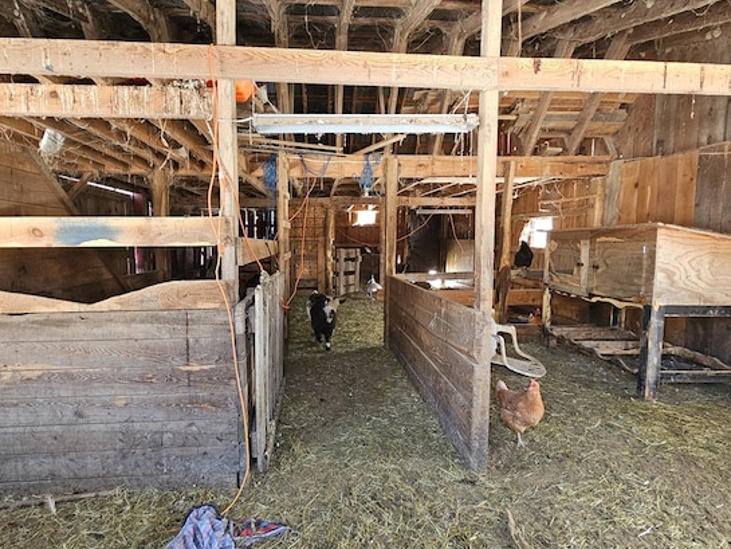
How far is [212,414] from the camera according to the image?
2262 millimetres

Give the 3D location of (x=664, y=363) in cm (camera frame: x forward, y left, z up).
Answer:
(433, -308, -91)

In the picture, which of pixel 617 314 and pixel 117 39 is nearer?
pixel 117 39

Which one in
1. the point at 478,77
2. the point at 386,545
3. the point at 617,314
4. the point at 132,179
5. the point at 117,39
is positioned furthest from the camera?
the point at 132,179

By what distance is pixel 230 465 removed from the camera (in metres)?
2.31

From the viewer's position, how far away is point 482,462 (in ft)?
8.52

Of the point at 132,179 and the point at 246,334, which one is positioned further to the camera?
the point at 132,179

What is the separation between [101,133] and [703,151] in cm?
596

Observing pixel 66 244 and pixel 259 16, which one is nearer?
pixel 66 244

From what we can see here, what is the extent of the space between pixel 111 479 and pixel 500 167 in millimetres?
5740

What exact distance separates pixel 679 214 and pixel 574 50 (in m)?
2.22

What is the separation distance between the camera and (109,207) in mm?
7255

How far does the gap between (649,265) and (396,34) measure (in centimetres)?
312

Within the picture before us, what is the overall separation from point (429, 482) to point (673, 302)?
268 centimetres

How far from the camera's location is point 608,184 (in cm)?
586

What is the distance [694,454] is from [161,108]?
4.05 metres

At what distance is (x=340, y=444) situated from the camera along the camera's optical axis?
2865mm

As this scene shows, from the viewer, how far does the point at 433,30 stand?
13.6 feet

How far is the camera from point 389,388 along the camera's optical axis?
397 cm

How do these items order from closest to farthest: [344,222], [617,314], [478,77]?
[478,77] < [617,314] < [344,222]

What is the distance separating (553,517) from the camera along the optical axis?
7.25 ft

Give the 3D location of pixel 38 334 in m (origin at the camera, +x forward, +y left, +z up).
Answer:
(2.09, 1.78, -0.33)

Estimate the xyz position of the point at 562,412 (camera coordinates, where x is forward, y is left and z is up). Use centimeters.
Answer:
(345, -163, -115)
